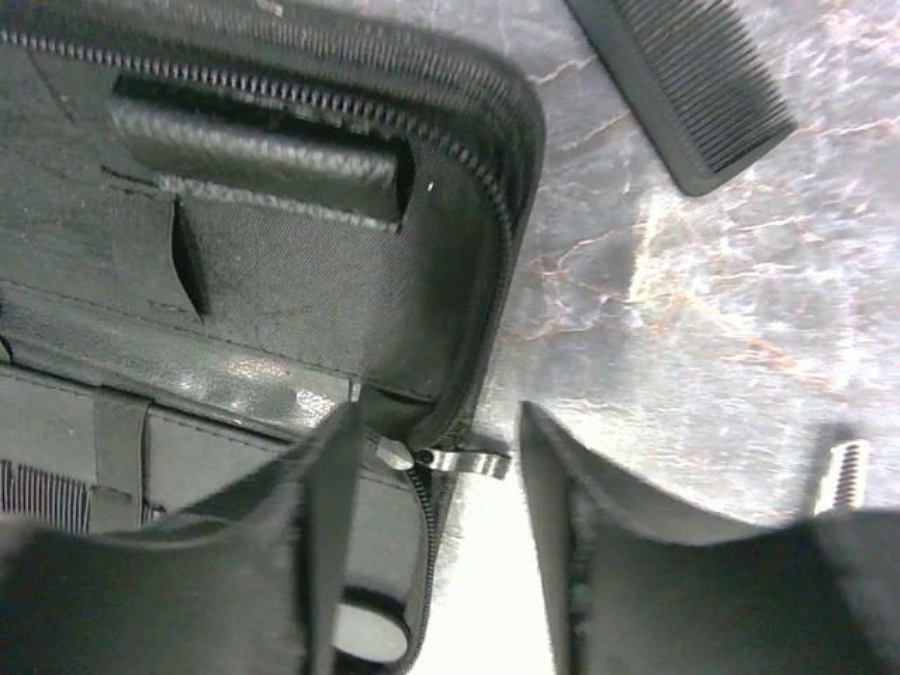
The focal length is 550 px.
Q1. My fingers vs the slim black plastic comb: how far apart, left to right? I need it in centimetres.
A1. 5.4 centimeters right

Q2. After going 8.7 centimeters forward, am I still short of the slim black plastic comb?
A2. no

